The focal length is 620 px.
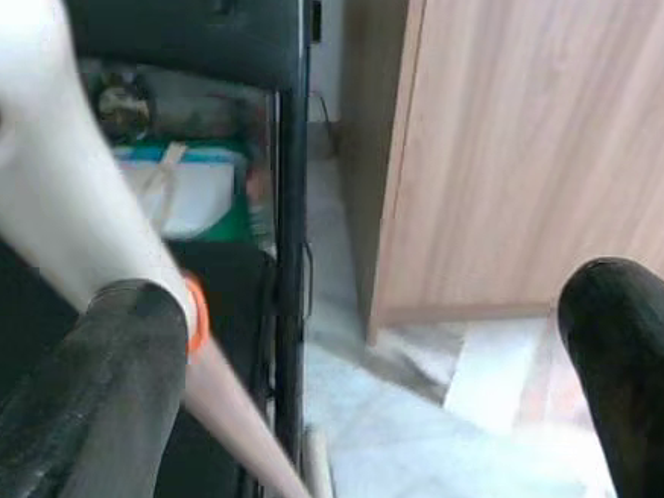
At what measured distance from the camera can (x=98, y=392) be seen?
0.068 m

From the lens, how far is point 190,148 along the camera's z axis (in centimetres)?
96.0

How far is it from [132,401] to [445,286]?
87.0cm

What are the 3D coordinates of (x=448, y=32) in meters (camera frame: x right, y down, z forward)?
(0.122, -0.223, 0.658)

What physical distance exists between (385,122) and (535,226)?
0.863 feet

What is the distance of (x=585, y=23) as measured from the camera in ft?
2.176

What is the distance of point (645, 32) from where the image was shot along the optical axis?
0.675 meters

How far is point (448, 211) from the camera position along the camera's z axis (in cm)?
82.6

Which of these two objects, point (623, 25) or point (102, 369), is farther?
point (623, 25)

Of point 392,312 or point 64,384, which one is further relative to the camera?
point 392,312

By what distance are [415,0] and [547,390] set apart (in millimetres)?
607

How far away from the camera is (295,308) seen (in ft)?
1.481

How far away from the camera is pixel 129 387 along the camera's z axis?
0.074 metres

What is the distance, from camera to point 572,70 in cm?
69.9

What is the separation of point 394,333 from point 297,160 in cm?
63.4

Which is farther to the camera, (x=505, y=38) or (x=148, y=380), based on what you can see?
(x=505, y=38)

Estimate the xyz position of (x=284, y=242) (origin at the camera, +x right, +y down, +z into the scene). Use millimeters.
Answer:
(-32, -4, 437)
